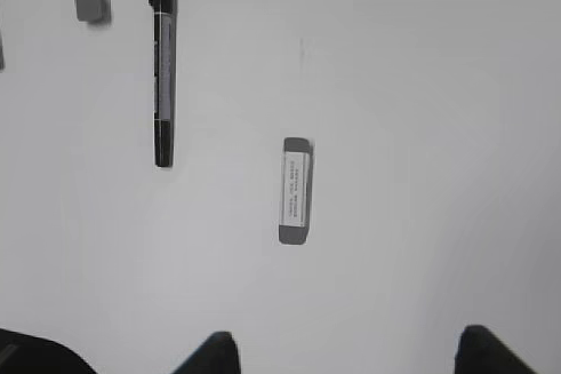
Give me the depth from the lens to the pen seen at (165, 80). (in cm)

34 cm or so.

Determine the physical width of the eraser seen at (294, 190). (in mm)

The eraser seen at (294, 190): about 18 mm.

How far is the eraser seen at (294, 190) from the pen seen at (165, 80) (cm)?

Roughly 10 cm.

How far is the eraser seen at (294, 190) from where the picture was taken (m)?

It's roughly 0.34 m from the lens.

